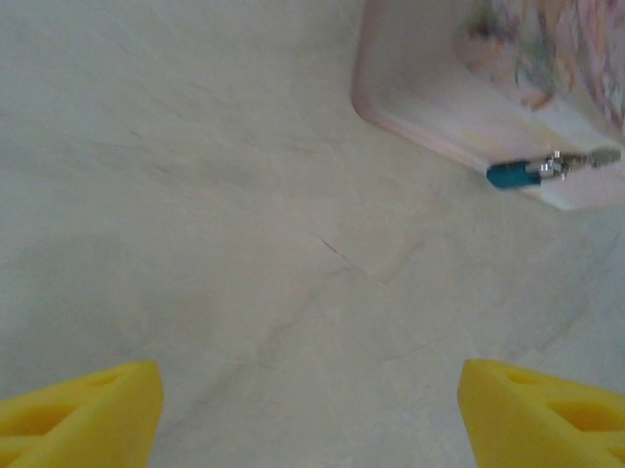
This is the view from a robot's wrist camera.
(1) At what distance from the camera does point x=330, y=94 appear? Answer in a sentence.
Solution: Point x=330, y=94 is at a depth of 211 millimetres.
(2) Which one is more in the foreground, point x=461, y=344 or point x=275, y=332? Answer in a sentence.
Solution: Checking point x=461, y=344 against point x=275, y=332, the one with less depth is point x=275, y=332.
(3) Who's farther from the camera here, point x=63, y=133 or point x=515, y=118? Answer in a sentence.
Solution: Comparing point x=515, y=118 and point x=63, y=133, the more distant object is point x=515, y=118.
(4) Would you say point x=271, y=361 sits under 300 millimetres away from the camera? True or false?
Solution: True.
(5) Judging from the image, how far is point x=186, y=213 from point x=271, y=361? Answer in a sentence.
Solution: The distance of point x=186, y=213 from point x=271, y=361 is about 81 millimetres.
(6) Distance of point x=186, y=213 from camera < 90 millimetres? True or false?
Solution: False.
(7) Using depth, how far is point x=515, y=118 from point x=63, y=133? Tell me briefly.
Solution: Straight-line distance, point x=515, y=118 to point x=63, y=133: 205 millimetres.
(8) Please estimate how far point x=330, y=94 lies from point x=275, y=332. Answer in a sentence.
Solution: The straight-line distance between point x=330, y=94 and point x=275, y=332 is 131 millimetres.
